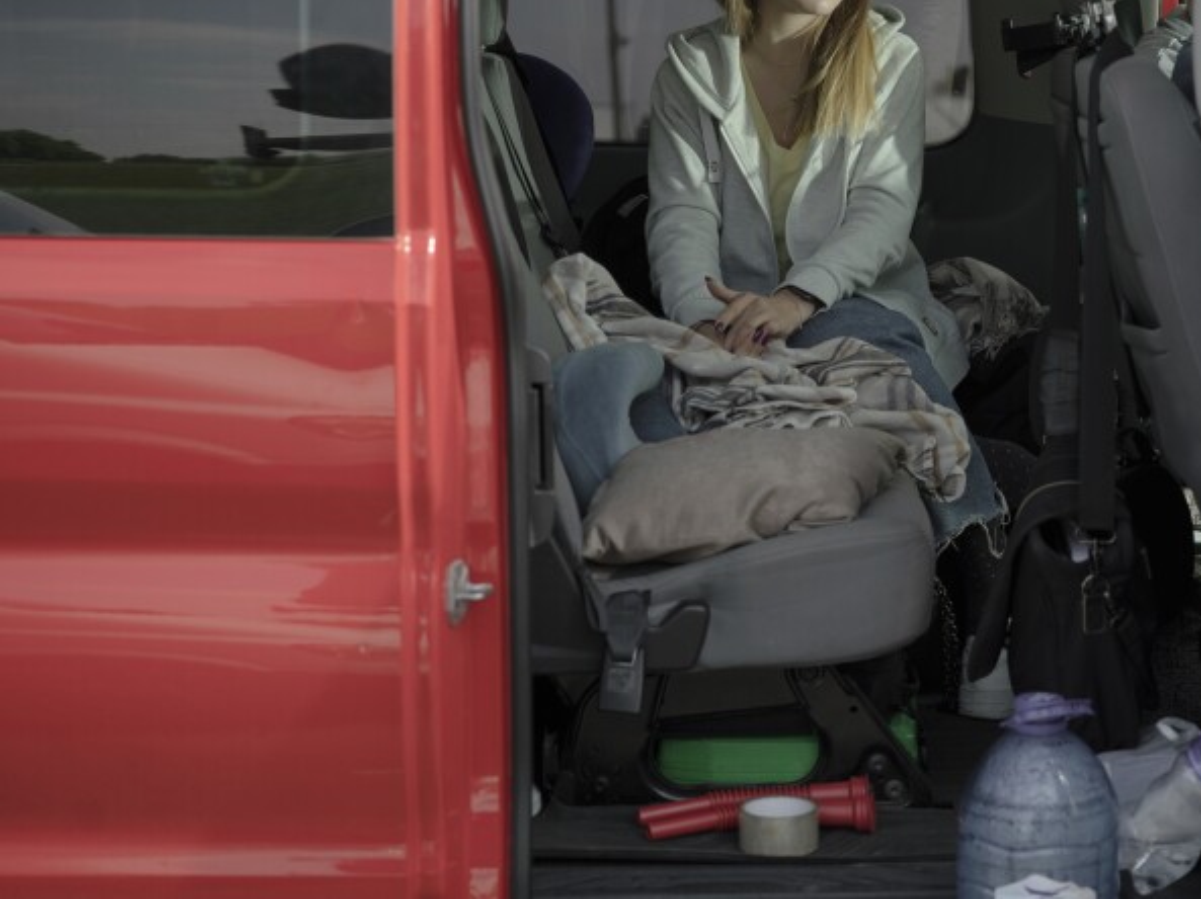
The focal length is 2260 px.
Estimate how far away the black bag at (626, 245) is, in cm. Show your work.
Opposite edges: (643, 175), (657, 314)
Physical size ≈ 27.0 cm
Size in pixels = sqrt((657 - 643)^2 + (314 - 175)^2) = 140 px
Distance = focal length * physical size / size in pixels = 2260 * 27.0 / 140 = 435.9 cm
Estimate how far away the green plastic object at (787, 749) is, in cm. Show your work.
Opposite edges: (657, 769), (917, 739)
Physical size ≈ 37.2 cm
Size in pixels = sqrt((917 - 657)^2 + (769 - 739)^2) = 262 px
Distance = focal length * physical size / size in pixels = 2260 * 37.2 / 262 = 320.9 cm
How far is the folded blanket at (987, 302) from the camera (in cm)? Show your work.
Opposite edges: (935, 262), (991, 358)
Physical size ≈ 20.5 cm
Size in pixels = sqrt((991 - 935)^2 + (358 - 262)^2) = 111 px
Distance = focal length * physical size / size in pixels = 2260 * 20.5 / 111 = 417.4 cm
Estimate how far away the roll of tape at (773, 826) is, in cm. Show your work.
Opposite edges: (738, 826), (819, 826)
Physical size ≈ 10.5 cm
Size in pixels = 819 - 738 = 81 px
Distance = focal length * physical size / size in pixels = 2260 * 10.5 / 81 = 293.0 cm
